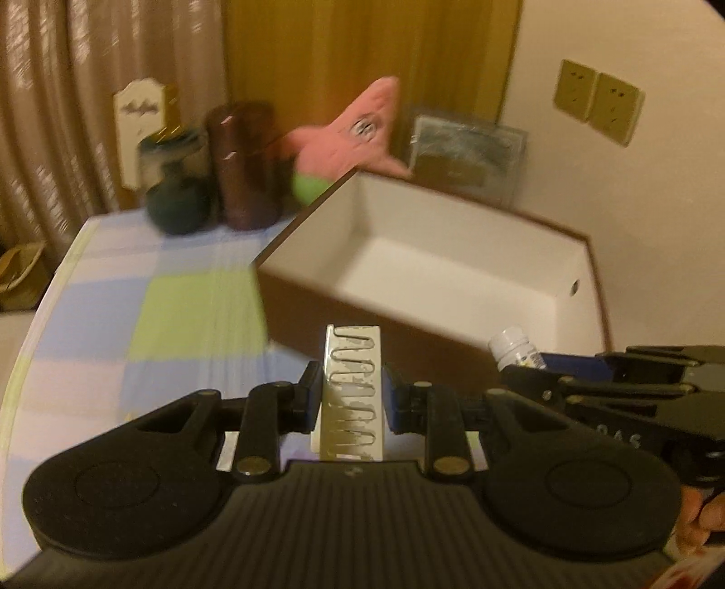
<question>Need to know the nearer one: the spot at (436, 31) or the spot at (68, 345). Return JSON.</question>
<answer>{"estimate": "spot at (68, 345)"}</answer>
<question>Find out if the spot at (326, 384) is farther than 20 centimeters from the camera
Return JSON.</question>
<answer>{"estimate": false}</answer>
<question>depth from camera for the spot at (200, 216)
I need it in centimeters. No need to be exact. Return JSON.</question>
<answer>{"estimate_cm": 50}</answer>
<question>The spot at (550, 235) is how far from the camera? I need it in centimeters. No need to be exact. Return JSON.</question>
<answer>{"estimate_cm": 39}</answer>
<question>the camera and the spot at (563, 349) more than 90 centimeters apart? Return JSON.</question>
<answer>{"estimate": false}</answer>
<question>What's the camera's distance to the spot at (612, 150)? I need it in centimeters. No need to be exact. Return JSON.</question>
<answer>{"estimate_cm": 34}</answer>
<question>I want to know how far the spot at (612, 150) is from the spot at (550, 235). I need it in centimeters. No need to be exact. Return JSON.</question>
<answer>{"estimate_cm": 17}</answer>
